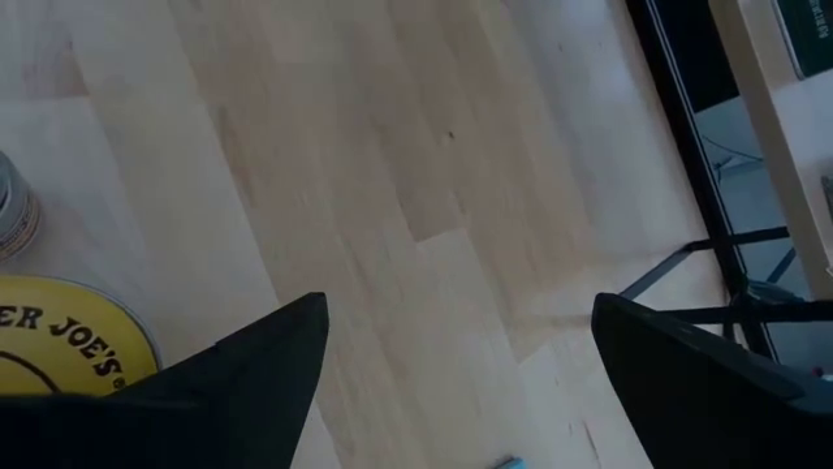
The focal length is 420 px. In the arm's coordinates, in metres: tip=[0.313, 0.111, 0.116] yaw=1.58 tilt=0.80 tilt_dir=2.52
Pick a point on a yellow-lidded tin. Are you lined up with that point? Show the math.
Yellow-lidded tin: pixel (65, 352)
Going straight down, the gripper lands at: (312, 326)
Error right in the image: about -0.080 m
Error up in the image: about -0.011 m
Image right, in the arm's axes = (cos(yaw), sin(yaw)) = (cos(1.58), sin(1.58)) = (-0.009, 1.000)
Image up, in the arm's axes = (-sin(yaw), cos(yaw)) = (-1.000, -0.009)
Move = error right * image right + error up * image up = -0.080 * (-0.009, 1.000) + (-0.011) * (-1.000, -0.009) = (0.012, -0.080) m
Goal = tip + move = (0.313, 0.111) + (0.012, -0.080) = (0.325, 0.031) m
Length of the move = sqrt(0.012^2 + (-0.080)^2) = 0.081 m
Lined up (within 0.02 m)? 0.081 >= 0.02, so no
